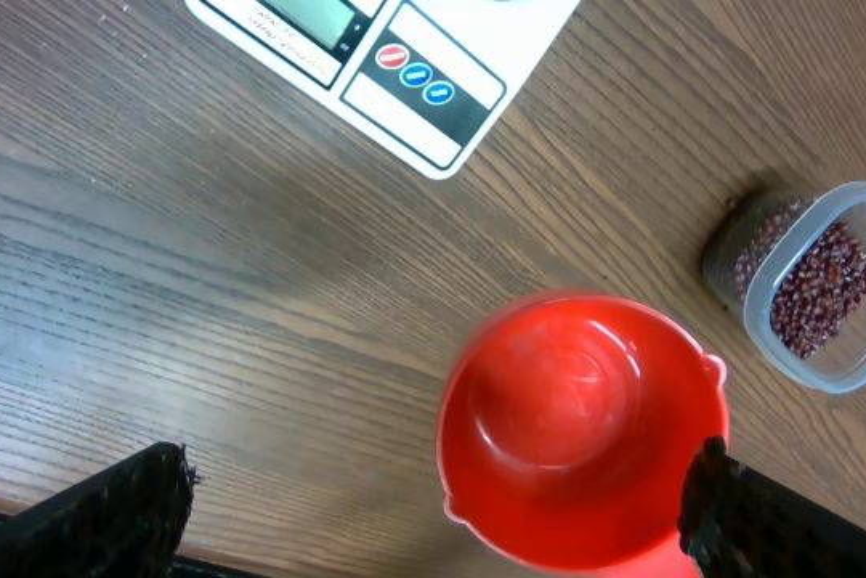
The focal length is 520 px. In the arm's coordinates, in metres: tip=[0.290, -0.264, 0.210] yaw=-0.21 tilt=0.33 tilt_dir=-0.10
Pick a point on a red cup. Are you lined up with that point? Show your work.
Red cup: at (582, 410)
Where the gripper would land: (312, 195)
Error right in the image: about 0.044 m
Error up in the image: about -0.011 m
Image right, in the arm's axes = (cos(yaw), sin(yaw)) = (cos(-0.21), sin(-0.21)) = (0.978, -0.208)
Image up, in the arm's axes = (-sin(yaw), cos(yaw)) = (0.208, 0.978)
Move = error right * image right + error up * image up = 0.044 * (0.978, -0.208) + (-0.011) * (0.208, 0.978) = (0.041, -0.020) m
Target = tip + move = (0.290, -0.264) + (0.041, -0.020) = (0.331, -0.284) m
Length of the move = sqrt(0.041^2 + (-0.020)^2) = 0.046 m
Lined up (within 0.02 m)? 0.046 >= 0.02, so no
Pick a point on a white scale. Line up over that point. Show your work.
White scale: at (416, 65)
Where the gripper would land: (312, 195)
Error right in the image: about 0.053 m
Error up in the image: about 0.065 m
Image right, in the arm's axes = (cos(yaw), sin(yaw)) = (cos(-0.21), sin(-0.21)) = (0.978, -0.208)
Image up, in the arm's axes = (-sin(yaw), cos(yaw)) = (0.208, 0.978)
Move = error right * image right + error up * image up = 0.053 * (0.978, -0.208) + 0.065 * (0.208, 0.978) = (0.065, 0.053) m
Target = tip + move = (0.290, -0.264) + (0.065, 0.053) = (0.355, -0.211) m
Length of the move = sqrt(0.065^2 + 0.053^2) = 0.084 m
Lined up to begin with (within 0.02 m)? 0.084 >= 0.02, so no
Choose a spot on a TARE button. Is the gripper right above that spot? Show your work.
TARE button: at (440, 90)
Where the gripper would land: (312, 195)
Error right in the image: about 0.065 m
Error up in the image: about 0.054 m
Image right, in the arm's axes = (cos(yaw), sin(yaw)) = (cos(-0.21), sin(-0.21)) = (0.978, -0.208)
Image up, in the arm's axes = (-sin(yaw), cos(yaw)) = (0.208, 0.978)
Move = error right * image right + error up * image up = 0.065 * (0.978, -0.208) + 0.054 * (0.208, 0.978) = (0.075, 0.039) m
Target = tip + move = (0.290, -0.264) + (0.075, 0.039) = (0.365, -0.225) m
Length of the move = sqrt(0.075^2 + 0.039^2) = 0.085 m
Lined up (within 0.02 m)? 0.085 >= 0.02, so no
